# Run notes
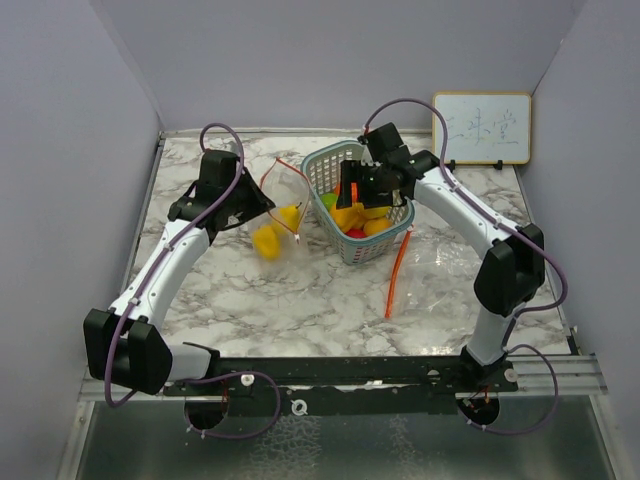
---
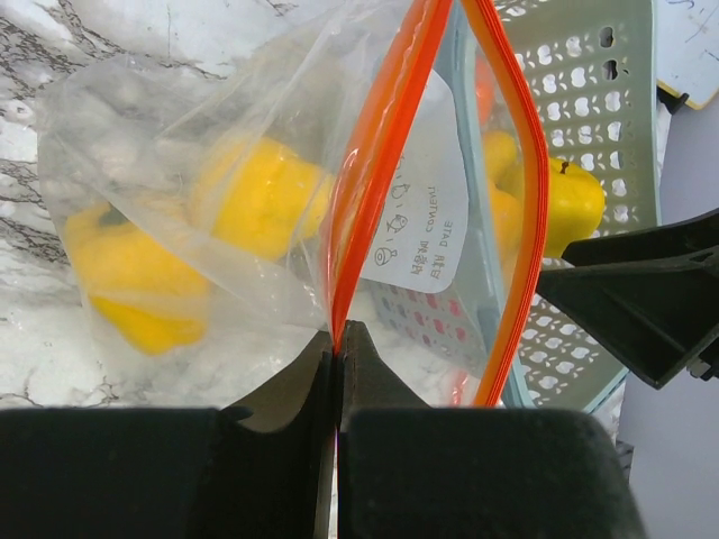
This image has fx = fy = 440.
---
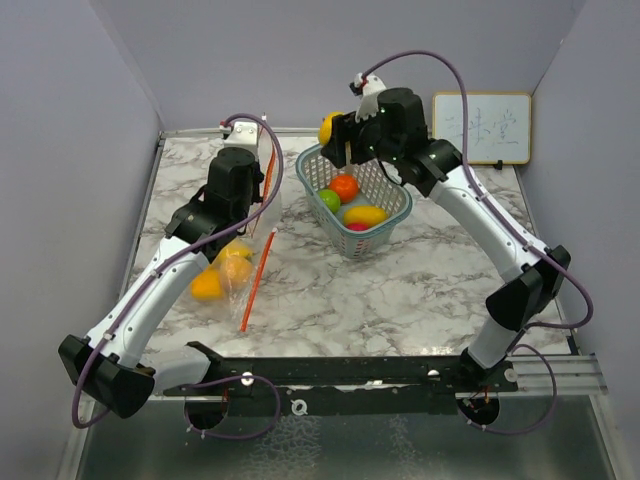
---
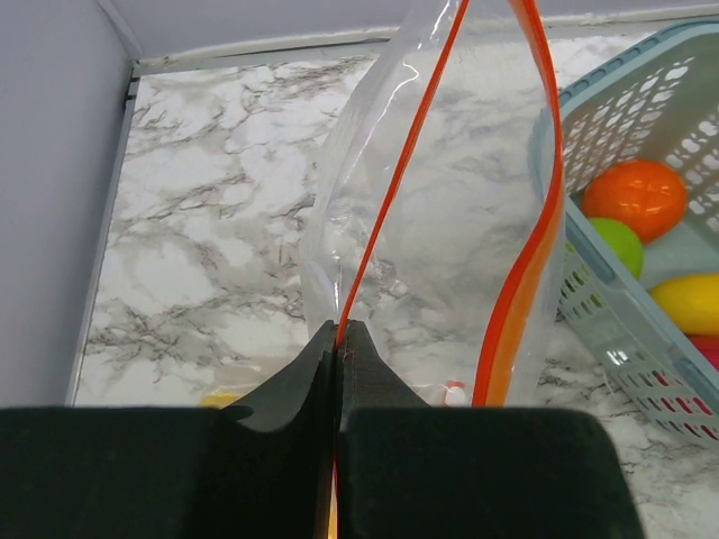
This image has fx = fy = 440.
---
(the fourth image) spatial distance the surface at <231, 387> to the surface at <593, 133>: 0.399 m
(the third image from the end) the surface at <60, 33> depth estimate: 0.247 m
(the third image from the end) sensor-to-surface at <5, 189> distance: 0.243 m
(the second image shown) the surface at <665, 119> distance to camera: 0.676 m
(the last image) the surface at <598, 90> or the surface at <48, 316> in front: The surface at <598, 90>
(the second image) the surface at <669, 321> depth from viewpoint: 0.214 m
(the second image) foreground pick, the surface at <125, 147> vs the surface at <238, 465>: The surface at <238, 465>
